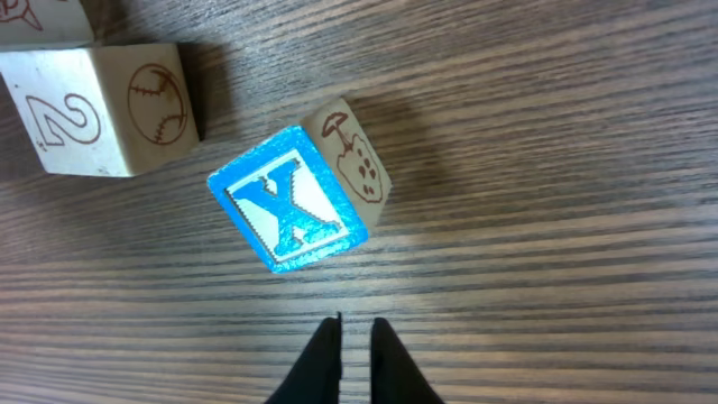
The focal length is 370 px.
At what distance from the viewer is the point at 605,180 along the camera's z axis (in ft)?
0.296

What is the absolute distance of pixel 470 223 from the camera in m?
0.104

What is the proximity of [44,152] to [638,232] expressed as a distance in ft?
0.510

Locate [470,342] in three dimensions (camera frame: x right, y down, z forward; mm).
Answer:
(39, 48, 124)

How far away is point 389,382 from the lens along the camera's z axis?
0.062 metres

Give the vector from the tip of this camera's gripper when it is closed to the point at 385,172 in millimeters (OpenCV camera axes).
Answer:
(9, -43, 7)

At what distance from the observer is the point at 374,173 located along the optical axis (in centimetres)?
9.4

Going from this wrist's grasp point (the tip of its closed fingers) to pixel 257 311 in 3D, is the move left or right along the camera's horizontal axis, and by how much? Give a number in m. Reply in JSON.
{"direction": "left", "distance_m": 0.038}

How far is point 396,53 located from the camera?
0.293ft

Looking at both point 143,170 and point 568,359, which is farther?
point 568,359

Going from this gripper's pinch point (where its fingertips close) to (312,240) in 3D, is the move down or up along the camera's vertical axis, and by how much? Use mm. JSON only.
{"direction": "up", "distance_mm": 26}

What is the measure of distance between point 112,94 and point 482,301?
0.116m

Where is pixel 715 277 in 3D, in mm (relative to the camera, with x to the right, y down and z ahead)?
(94, 20, 94)

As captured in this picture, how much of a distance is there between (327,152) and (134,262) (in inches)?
4.64

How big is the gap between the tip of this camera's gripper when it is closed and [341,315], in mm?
39

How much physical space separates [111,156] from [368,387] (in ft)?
0.403

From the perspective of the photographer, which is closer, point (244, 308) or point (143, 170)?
point (143, 170)

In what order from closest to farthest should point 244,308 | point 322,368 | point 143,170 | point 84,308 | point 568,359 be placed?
1. point 322,368
2. point 143,170
3. point 568,359
4. point 244,308
5. point 84,308

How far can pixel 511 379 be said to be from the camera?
126 millimetres

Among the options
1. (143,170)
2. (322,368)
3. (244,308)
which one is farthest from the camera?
(244,308)

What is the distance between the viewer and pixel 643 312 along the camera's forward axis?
0.103 m

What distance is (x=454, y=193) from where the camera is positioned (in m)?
0.102

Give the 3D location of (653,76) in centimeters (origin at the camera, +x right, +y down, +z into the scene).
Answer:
(6.5, -2.7, 7.9)

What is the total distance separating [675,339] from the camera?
0.342 feet

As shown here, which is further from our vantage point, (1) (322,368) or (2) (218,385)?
(2) (218,385)

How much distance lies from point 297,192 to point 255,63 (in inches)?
1.73
